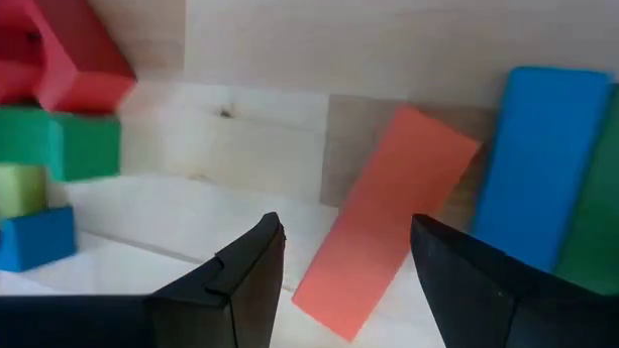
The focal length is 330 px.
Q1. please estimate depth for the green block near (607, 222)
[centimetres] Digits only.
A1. 9.4

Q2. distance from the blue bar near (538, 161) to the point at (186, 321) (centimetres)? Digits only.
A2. 10.5

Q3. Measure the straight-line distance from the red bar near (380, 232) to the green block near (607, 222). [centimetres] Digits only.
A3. 6.8

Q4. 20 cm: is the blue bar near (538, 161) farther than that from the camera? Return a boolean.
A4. false

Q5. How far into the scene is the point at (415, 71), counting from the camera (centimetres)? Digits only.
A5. 12.1

